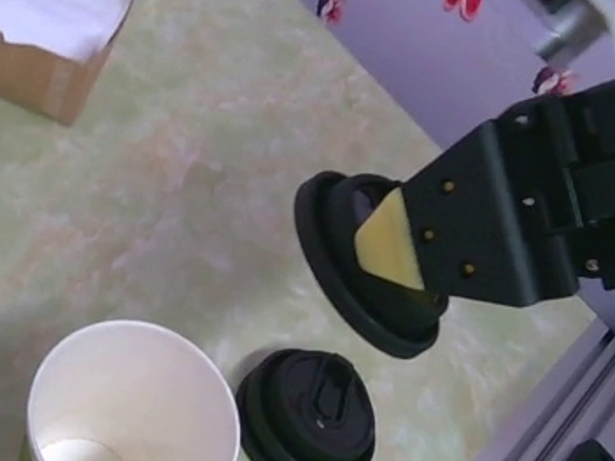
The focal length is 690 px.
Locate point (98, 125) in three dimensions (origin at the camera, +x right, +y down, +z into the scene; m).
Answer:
(-0.156, -0.079, 0.506)

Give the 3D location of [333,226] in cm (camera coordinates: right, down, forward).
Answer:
(1.0, -0.1, 28.0)

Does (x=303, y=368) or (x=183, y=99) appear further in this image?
(x=183, y=99)

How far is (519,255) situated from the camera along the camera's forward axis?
224 mm

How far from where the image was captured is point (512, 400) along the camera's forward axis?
0.548m

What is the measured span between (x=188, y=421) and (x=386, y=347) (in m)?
0.099

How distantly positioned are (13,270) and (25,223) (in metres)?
0.037

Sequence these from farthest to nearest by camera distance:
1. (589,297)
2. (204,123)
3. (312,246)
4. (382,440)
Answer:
(589,297) → (204,123) → (382,440) → (312,246)

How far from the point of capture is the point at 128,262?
0.443m

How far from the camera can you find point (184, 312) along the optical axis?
442 mm

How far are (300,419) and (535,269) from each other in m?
0.208

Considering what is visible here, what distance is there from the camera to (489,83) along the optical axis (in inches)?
29.47

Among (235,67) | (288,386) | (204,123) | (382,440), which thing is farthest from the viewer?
(235,67)

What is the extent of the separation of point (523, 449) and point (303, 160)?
0.941 ft

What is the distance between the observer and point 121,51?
1.870ft

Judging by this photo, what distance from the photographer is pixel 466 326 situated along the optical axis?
0.574 metres

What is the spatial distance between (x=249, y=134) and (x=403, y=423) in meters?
0.266

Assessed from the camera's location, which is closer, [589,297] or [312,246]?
[312,246]

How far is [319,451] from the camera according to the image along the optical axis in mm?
388

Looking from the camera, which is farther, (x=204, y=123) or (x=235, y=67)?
(x=235, y=67)

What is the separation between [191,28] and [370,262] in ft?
1.463

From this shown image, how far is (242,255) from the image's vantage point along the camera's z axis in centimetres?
49.9

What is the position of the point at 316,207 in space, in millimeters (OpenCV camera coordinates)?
(3, -9, 286)
